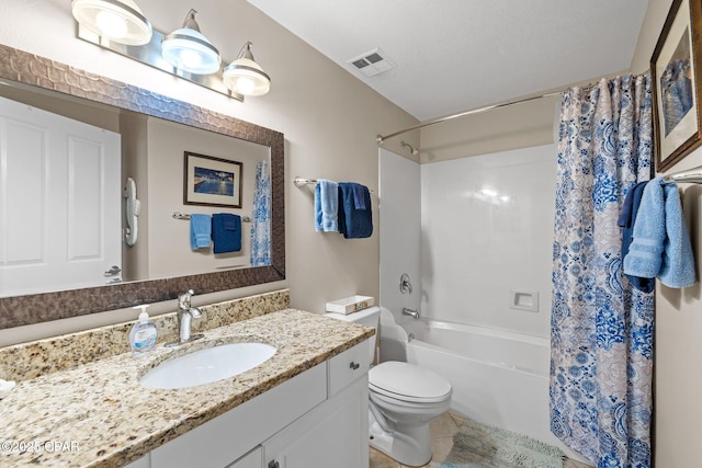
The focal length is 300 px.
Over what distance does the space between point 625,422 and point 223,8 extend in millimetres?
2670

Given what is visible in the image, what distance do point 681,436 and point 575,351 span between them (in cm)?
61

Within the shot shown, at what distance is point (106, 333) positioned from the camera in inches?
38.8

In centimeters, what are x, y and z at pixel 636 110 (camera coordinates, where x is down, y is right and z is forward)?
(-62, 142, 149)

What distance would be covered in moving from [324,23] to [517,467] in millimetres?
2640

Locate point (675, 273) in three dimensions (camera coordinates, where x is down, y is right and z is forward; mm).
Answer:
(119, 980, 903)

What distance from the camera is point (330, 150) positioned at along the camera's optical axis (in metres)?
1.94

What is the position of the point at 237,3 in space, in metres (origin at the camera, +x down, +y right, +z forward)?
(-1.09, -0.54, 1.41)

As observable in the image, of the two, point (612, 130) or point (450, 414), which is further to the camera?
point (450, 414)

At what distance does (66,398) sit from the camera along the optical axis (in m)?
0.74

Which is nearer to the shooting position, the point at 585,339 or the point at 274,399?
the point at 274,399

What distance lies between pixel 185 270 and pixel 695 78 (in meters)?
1.79

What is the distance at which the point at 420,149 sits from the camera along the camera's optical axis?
3049 millimetres

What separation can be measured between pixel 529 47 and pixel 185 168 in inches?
81.2

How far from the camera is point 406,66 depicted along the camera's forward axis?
2020 millimetres

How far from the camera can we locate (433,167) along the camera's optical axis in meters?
2.96

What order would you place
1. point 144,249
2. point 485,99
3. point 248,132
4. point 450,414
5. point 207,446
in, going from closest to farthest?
point 207,446 < point 144,249 < point 248,132 < point 450,414 < point 485,99

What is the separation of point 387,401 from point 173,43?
6.22ft

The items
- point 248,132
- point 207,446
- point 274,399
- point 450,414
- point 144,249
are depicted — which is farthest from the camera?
point 450,414

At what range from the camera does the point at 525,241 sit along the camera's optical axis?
2484 mm

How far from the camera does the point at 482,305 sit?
2.68 m

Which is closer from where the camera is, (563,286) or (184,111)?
(184,111)

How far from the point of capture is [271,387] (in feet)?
2.79
